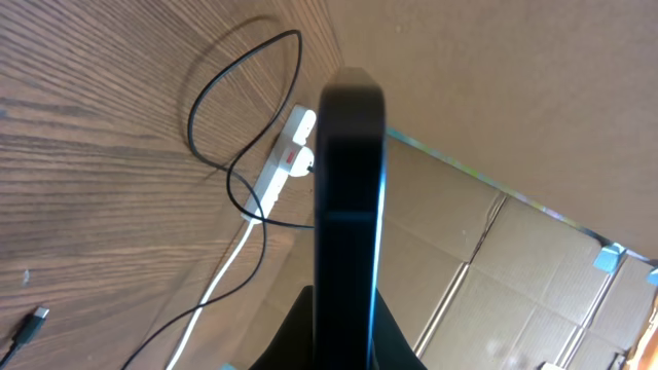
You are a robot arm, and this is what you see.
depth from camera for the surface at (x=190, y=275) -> Approximately 0.488 meters.
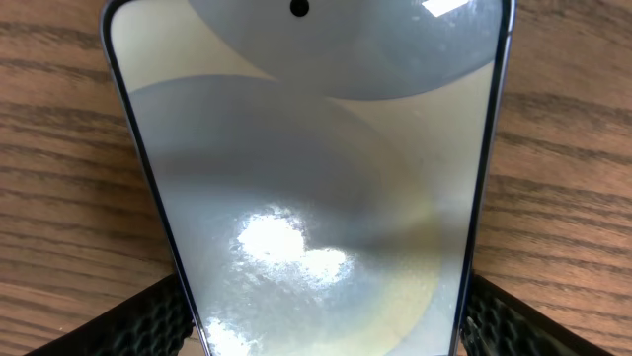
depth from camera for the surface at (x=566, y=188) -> Approximately 0.080 meters.
